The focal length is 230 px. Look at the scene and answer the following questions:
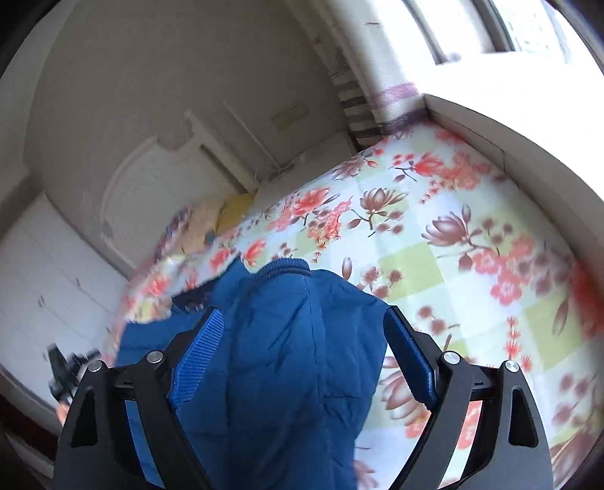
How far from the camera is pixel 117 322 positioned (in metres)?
0.536

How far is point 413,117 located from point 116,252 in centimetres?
235.5

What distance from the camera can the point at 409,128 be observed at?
35.4cm

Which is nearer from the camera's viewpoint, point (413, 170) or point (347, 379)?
point (347, 379)

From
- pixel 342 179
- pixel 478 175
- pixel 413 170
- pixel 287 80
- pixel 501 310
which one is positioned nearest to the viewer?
pixel 501 310

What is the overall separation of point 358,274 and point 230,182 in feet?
3.794

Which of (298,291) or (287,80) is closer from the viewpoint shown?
(298,291)

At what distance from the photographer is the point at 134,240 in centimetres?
152.0

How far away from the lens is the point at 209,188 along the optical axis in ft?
4.036

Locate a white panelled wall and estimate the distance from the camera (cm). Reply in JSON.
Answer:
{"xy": [158, 181], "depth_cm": 118.1}

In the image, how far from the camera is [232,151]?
111.1cm

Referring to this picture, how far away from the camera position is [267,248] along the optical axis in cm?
37.1

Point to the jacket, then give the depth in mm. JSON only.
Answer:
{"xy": [283, 339], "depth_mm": 201}

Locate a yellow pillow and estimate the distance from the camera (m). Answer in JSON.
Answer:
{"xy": [234, 215], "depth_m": 1.138}

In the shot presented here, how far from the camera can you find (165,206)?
131.1cm

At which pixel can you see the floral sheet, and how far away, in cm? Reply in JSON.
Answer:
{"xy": [453, 245], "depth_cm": 18.5}

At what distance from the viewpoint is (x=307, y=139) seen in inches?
42.41

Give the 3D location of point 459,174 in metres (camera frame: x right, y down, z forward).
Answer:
(0.189, -0.095, 0.228)

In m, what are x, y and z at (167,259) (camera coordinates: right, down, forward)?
(-0.445, 0.026, 0.663)

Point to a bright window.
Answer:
(490,26)

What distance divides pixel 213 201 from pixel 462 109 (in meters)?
1.258

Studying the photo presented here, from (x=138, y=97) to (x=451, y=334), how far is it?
5.098 ft
